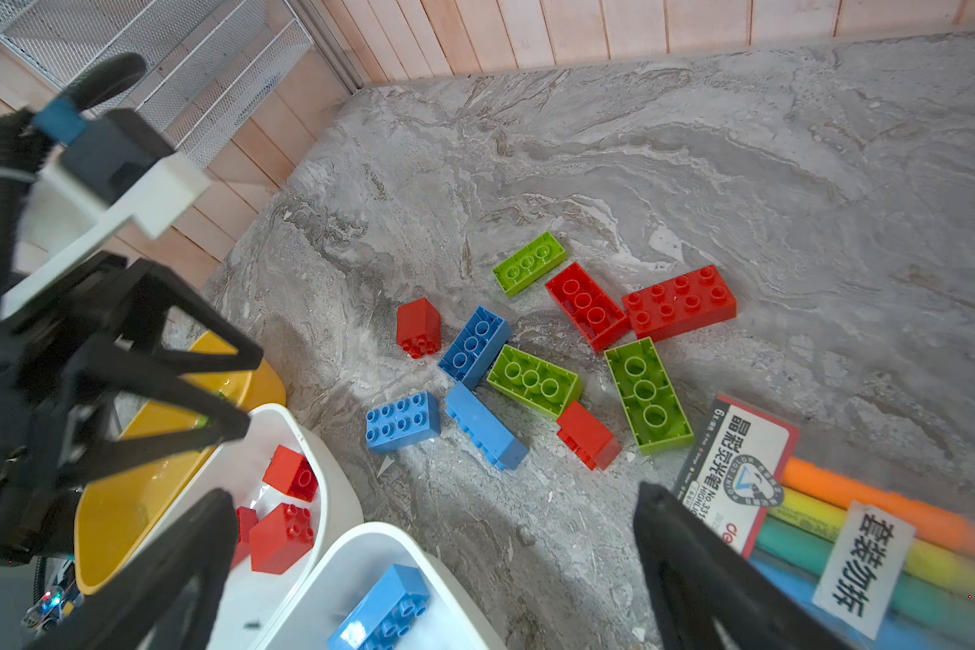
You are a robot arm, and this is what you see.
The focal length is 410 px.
Query: Horizontally in the camera view, the space between the white label at [872, 544] and the green brick at [661, 427] lies on which side of the green brick at [661, 427], right or left?
Result: right
Query: Would you be wrong to say the white label at [872, 544] is in neither the centre nor the left of the picture?
Result: no
Query: Which wording, farther from or closer to, turns 'the blue brick at [493, 439] is ___ the lens than the white label at [872, 544]' into a correct statement?
Result: farther from
Query: Sweeping your eyes right to left across the picture, which one do you see second, the green brick at [661, 427] or the blue brick at [493, 439]?
Result: the blue brick
Query: Someone ordered these by distance from the lens, farthest first: the white label at [872, 544], then the blue brick at [493, 439]. Is that correct or wrong?
Result: wrong
Query: If this picture were rotated 90 degrees clockwise, which of the white label at [872, 544] or the green brick at [661, 427] would be further left?
Result: the white label
